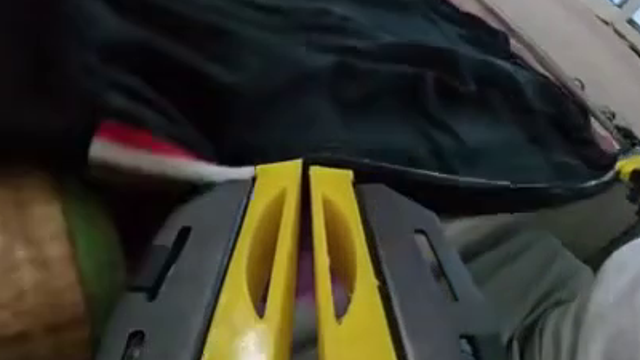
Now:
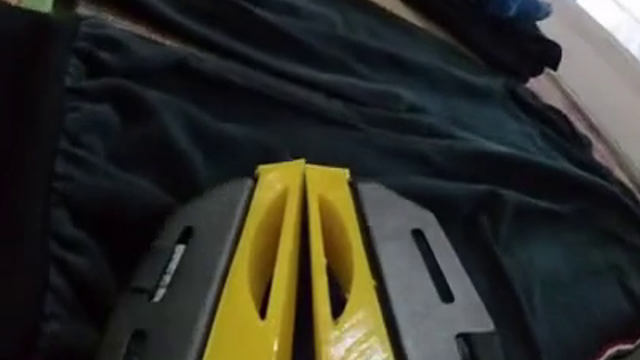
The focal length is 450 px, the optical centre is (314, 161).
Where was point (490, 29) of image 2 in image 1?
out of view
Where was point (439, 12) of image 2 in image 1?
out of view
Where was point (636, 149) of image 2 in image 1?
[553, 50]
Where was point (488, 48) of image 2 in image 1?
out of view
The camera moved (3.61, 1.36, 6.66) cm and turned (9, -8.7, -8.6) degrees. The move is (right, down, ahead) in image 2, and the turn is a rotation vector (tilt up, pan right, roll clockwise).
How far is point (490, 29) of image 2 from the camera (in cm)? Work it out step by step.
Match in image 1: out of view, so can't triangulate
Estimated depth ≈ 86.0 cm
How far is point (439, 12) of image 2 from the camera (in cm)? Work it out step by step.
Match in image 1: out of view, so can't triangulate
Estimated depth ≈ 84.6 cm
